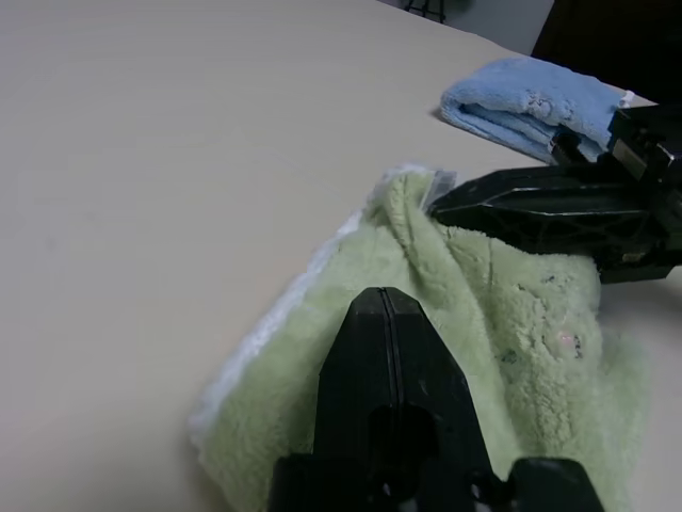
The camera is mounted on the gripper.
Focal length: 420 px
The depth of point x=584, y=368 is 5.6 inches.
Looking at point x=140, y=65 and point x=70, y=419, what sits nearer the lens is point x=70, y=419.
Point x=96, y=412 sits 6.3 inches from the camera.
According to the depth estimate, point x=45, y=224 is 9.0 inches from the camera.
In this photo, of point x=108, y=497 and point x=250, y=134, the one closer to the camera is point x=108, y=497.
